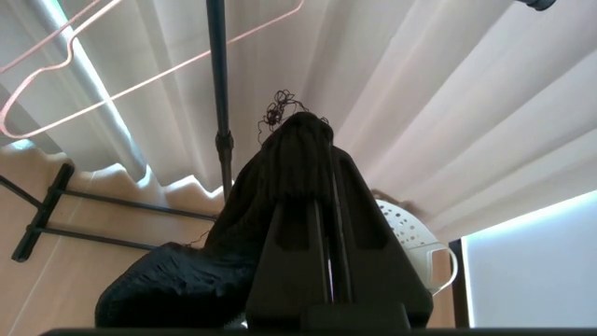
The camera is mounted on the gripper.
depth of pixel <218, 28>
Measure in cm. roughly 34.7 centimeters
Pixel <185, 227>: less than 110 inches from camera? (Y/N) Y
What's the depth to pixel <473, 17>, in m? roughly 0.491 meters
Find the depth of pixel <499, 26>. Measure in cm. roughly 49.3 centimeters
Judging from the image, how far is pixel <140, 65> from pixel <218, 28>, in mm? roughly 498 millimeters
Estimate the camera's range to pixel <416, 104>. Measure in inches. roughly 27.0 inches
